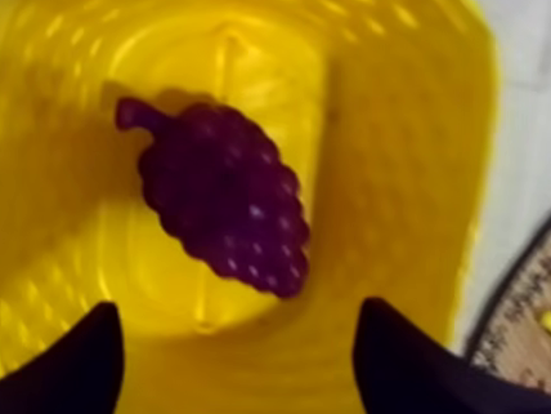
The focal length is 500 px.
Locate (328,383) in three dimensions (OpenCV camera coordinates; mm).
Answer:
(29, 93, 251)

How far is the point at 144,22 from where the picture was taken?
0.24 metres

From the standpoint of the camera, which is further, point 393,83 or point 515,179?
point 515,179

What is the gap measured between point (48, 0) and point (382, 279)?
0.19 metres

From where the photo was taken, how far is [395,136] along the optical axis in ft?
0.76

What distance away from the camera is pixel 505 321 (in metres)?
0.31

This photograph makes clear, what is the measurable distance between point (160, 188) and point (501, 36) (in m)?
0.23

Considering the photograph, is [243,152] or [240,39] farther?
[240,39]

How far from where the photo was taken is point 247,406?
0.817 feet

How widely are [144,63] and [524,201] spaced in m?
0.26

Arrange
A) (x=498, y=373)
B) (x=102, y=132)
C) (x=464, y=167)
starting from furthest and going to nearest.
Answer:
1. (x=498, y=373)
2. (x=102, y=132)
3. (x=464, y=167)

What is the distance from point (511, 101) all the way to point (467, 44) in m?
0.14

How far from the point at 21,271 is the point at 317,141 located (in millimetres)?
169

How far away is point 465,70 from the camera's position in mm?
181

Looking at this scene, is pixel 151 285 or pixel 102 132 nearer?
pixel 102 132

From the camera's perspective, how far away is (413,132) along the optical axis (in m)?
0.22

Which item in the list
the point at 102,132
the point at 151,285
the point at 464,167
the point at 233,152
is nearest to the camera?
the point at 464,167

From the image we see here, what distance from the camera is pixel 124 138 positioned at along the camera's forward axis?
0.26 m

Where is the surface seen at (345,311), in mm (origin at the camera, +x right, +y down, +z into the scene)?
(39, 57, 268)

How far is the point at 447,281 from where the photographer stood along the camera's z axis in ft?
0.64

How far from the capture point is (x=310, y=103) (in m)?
0.27

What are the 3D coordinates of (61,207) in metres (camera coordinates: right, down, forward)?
(-0.105, 0.000, 0.229)

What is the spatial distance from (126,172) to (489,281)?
0.24 meters
